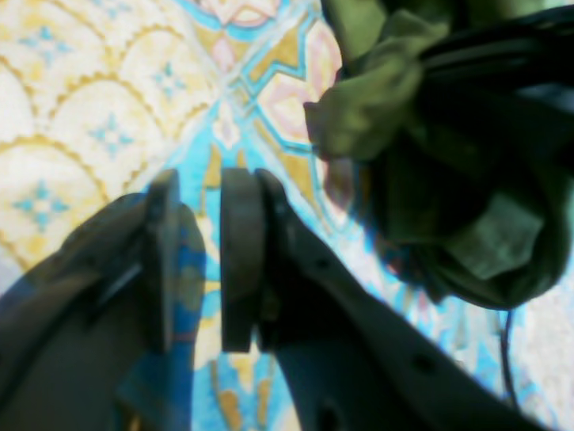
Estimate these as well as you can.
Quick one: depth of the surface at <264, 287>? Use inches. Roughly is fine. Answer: The depth is 4in.
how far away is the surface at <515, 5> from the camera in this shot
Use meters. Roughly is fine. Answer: About 0.20m.
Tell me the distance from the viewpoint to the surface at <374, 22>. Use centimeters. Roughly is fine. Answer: It's 21cm away.
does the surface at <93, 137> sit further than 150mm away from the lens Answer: no
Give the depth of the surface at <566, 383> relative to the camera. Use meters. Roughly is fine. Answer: Approximately 0.37m.
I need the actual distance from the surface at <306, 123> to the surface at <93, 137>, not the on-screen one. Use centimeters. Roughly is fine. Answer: 10cm
